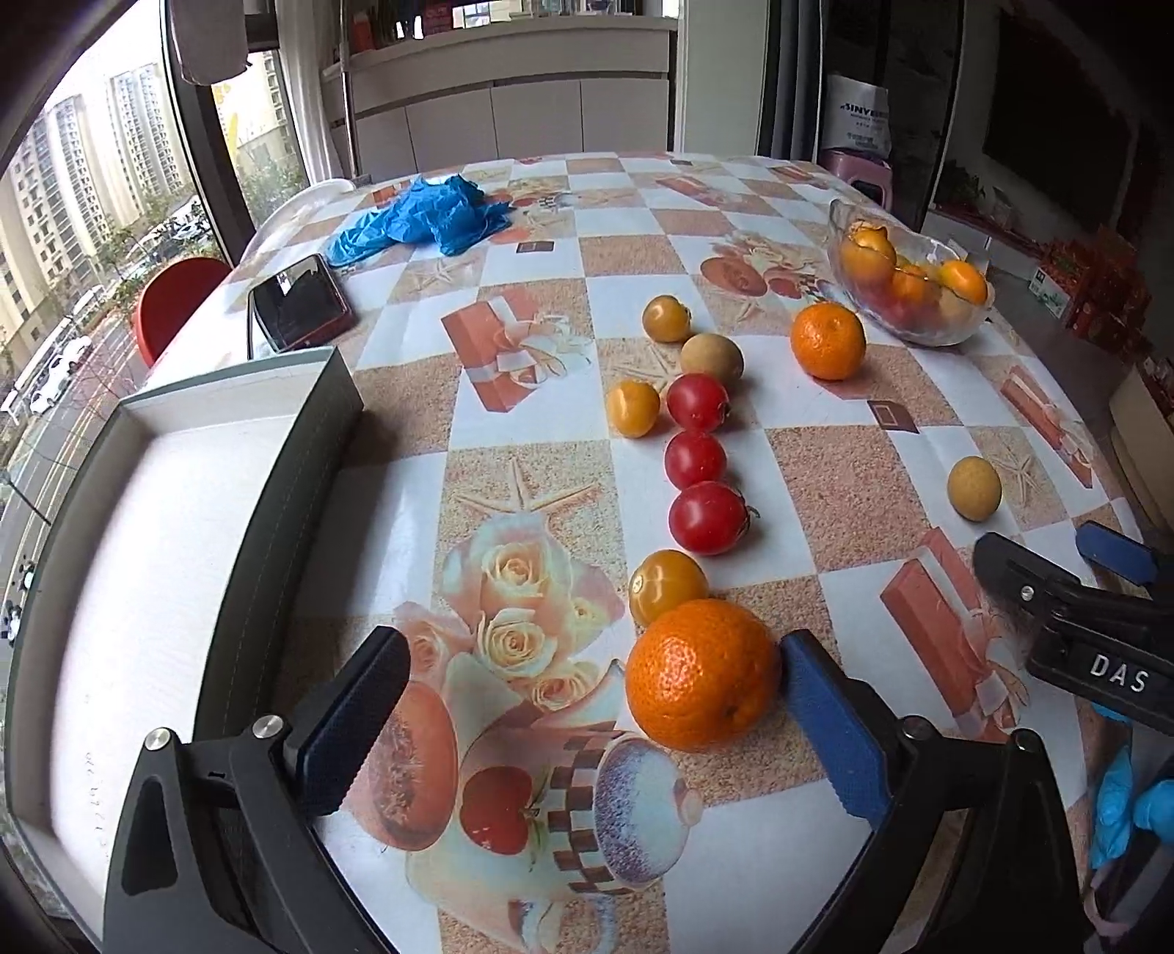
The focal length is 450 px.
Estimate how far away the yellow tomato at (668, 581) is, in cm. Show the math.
Real span: about 2.2 cm
Opposite edges: (629, 600), (699, 566)
Span in the image = sqrt((699 - 629)^2 + (600 - 566)^2) = 78 px
Distance = focal length * real span / span in the image = 450 * 2.2 / 78 = 12.7 cm
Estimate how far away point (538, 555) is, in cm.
14.7
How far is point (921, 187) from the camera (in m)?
1.31
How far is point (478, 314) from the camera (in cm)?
22.9
